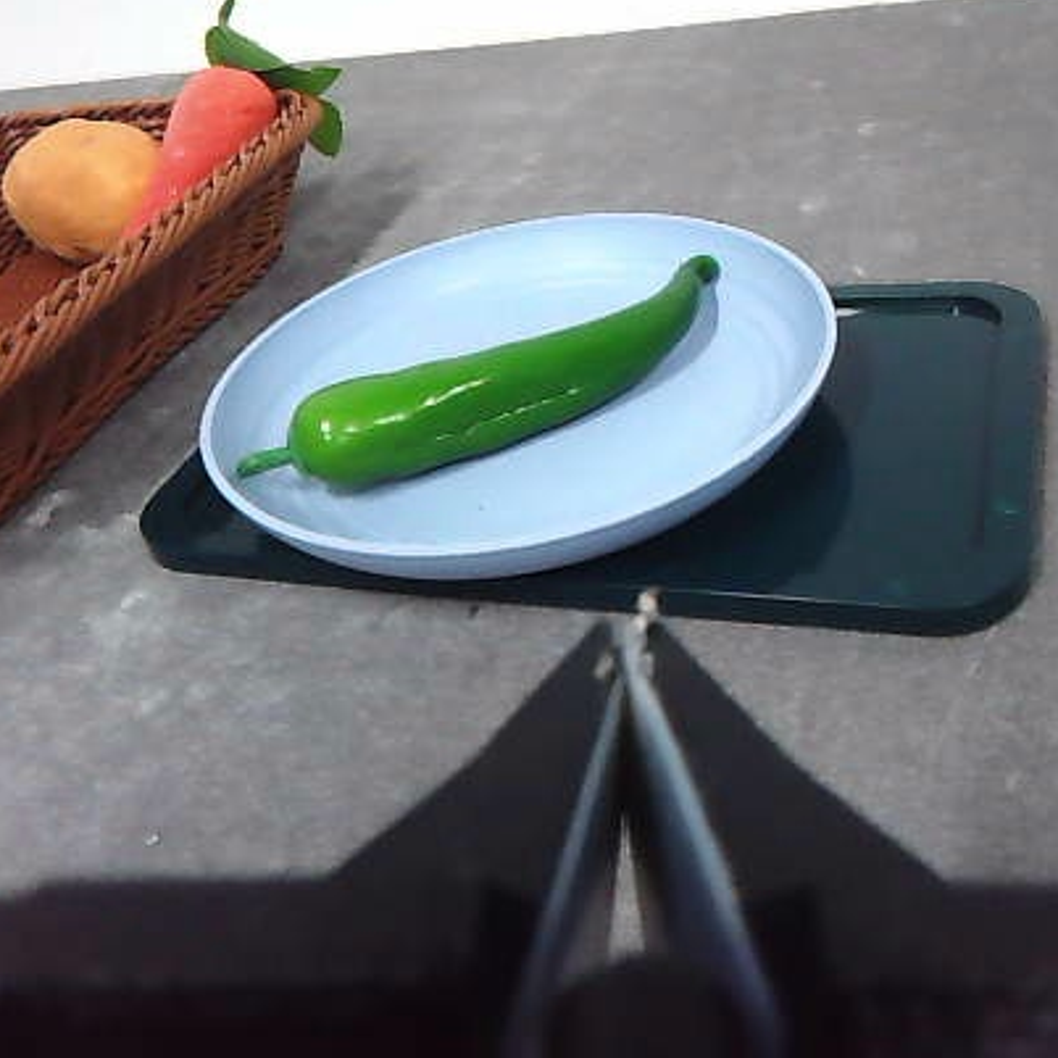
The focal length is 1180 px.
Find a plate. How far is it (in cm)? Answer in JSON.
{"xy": [754, 359], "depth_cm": 38.1}
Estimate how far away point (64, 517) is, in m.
0.396
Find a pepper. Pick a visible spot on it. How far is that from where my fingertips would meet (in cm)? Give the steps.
Where the fingertips would meet: pixel (635, 707), depth ~ 12.3 cm
Pepper: pixel (480, 393), depth ~ 35.8 cm
Ahead = object depth - fingertip depth = 35.8 - 12.3 = 23.5 cm
Right of the fingertips ~ -4.5 cm
Down from the fingertips ~ -3.8 cm
Distance = sqrt(ahead**2 + right**2 + down**2) = sqrt(23.5**2 + (-4.5)**2 + (-3.8)**2) = 24.2 cm
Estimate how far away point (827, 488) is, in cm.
33.8
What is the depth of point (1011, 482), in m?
0.322
